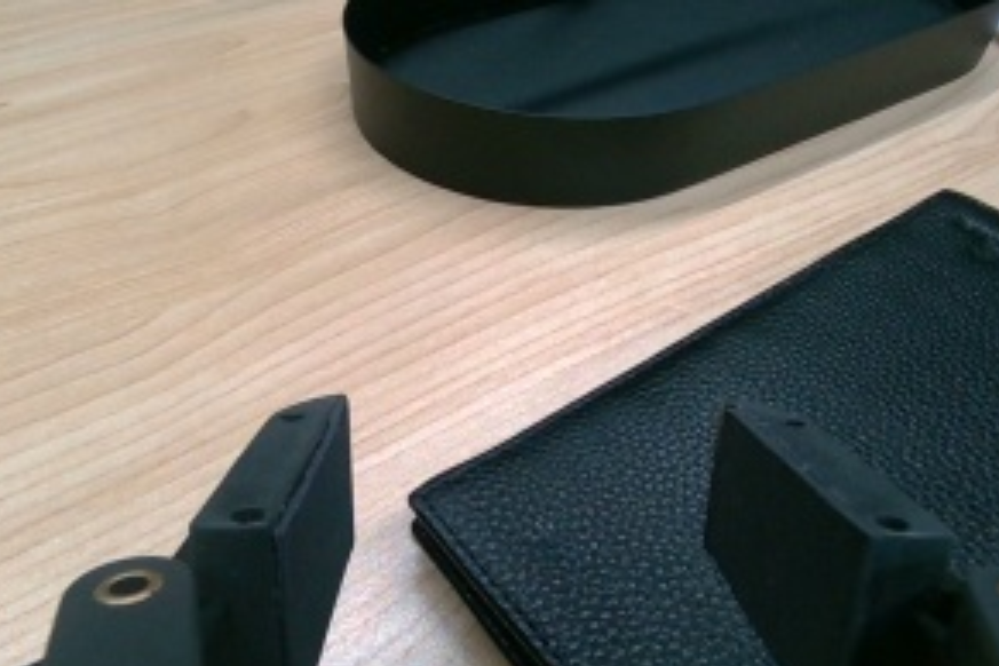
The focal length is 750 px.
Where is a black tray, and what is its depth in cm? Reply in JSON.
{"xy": [629, 94], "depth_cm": 28.8}
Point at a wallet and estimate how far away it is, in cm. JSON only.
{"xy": [962, 341], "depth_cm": 17.7}
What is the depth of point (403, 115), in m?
0.236
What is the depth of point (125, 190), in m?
0.242
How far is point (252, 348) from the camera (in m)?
0.194
